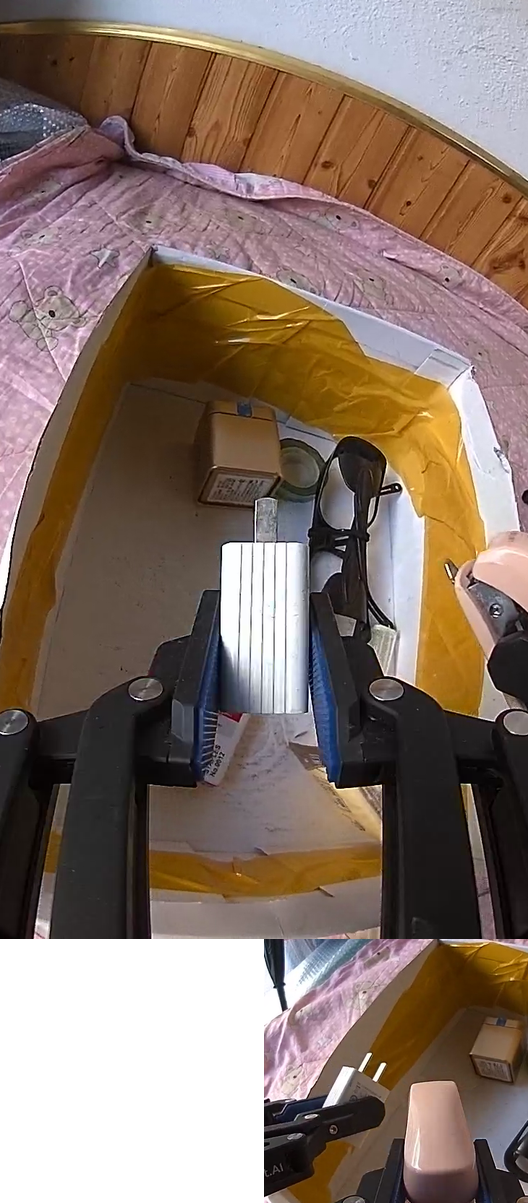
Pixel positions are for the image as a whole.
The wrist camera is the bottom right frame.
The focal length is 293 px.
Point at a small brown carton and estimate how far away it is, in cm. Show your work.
Location: (497, 1050)
Endpoints: (488, 1079), (507, 1018)
Size in pixels = sqrt((507 - 488)^2 + (1079 - 1018)^2) = 64 px
True size: about 6.7 cm
Distance from the camera = focal length * true size / size in pixels = 293 * 6.7 / 64 = 30.7 cm
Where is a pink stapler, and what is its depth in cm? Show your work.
Location: (436, 1128)
Endpoints: (404, 1150), (472, 1141)
Size in pixels = sqrt((472 - 404)^2 + (1150 - 1141)^2) = 69 px
True size: about 2.3 cm
Distance from the camera = focal length * true size / size in pixels = 293 * 2.3 / 69 = 9.8 cm
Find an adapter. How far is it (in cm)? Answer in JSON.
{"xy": [353, 1087], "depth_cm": 16.7}
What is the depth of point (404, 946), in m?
0.53
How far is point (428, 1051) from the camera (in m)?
0.35
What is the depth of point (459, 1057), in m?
0.35
